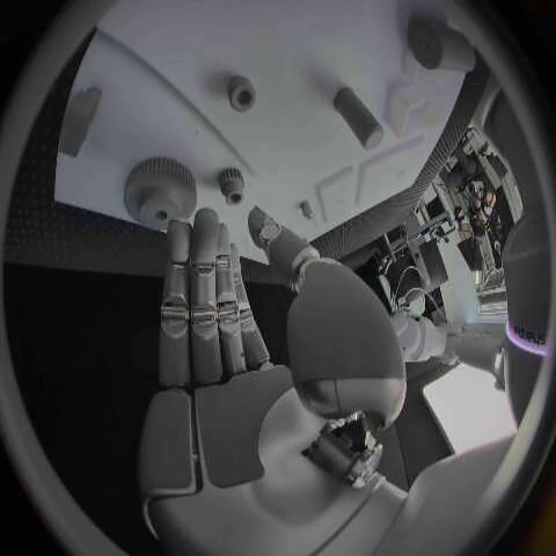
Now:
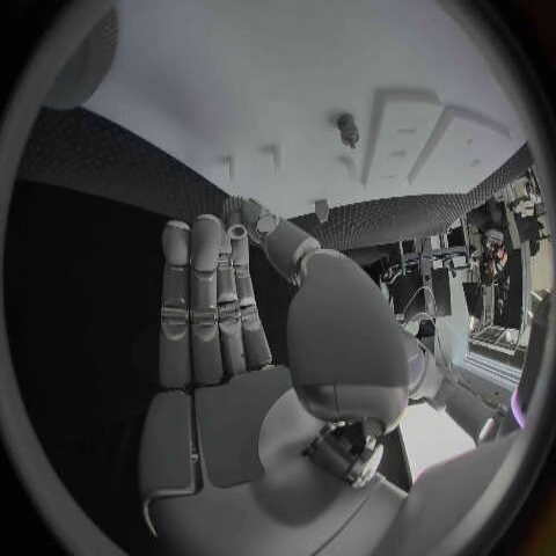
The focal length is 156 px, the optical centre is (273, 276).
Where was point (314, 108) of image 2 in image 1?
[285, 205]
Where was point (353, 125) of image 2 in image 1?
[308, 205]
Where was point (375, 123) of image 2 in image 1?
[320, 197]
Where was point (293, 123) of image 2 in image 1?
[276, 215]
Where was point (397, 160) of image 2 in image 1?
[342, 203]
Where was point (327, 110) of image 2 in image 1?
[292, 203]
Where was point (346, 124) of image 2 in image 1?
[304, 206]
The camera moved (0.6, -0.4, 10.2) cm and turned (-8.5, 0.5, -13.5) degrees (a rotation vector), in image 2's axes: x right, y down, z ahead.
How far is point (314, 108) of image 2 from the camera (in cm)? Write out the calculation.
In image 1: (285, 205)
Lens distortion: too large to triangulate
Estimated depth: about 8.2 cm
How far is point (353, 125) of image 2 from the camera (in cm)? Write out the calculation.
In image 1: (308, 205)
Lens distortion: too large to triangulate
Estimated depth: about 8.5 cm
